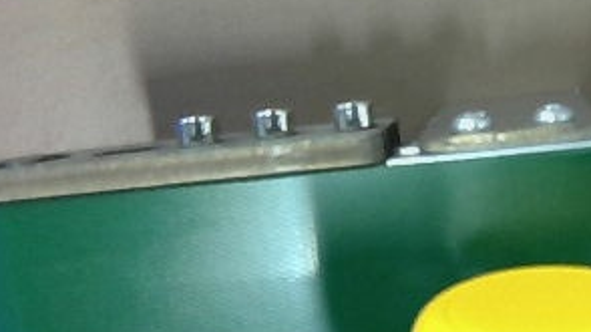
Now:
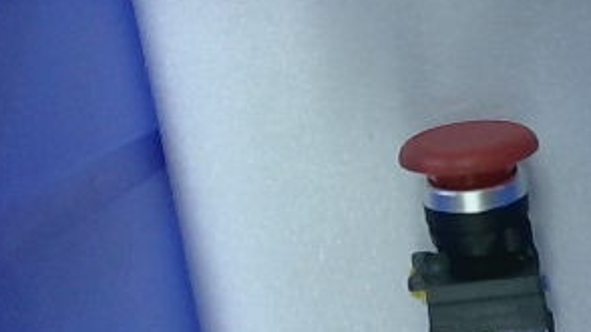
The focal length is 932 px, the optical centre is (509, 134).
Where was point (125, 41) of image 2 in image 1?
out of view
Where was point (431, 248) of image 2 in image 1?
out of view
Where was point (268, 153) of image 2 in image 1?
out of view
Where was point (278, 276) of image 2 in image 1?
out of view
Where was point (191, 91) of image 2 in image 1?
out of view
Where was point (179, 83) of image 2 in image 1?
out of view
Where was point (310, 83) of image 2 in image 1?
out of view
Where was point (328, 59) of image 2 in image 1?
out of view
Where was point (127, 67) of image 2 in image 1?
out of view
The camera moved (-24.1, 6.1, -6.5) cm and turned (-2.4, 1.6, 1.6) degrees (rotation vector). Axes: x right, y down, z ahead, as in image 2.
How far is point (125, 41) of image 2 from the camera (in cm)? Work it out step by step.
In image 1: out of view, so can't triangulate
Estimated depth ≈ 26.1 cm
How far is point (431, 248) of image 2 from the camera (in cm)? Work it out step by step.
In image 1: out of view, so can't triangulate
Estimated depth ≈ 28.3 cm
